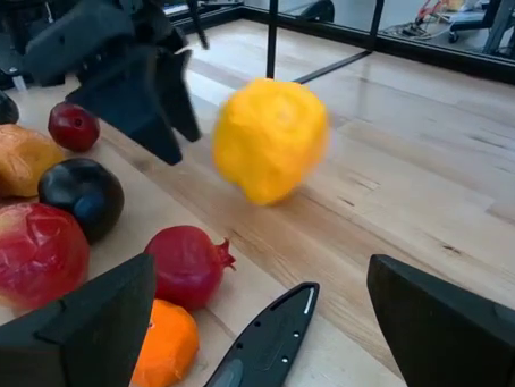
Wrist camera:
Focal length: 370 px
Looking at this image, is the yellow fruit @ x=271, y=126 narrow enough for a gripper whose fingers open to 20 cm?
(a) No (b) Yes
b
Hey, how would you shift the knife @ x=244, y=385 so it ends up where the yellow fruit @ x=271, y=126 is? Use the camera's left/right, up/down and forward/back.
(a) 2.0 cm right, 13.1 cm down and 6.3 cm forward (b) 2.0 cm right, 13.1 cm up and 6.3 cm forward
b
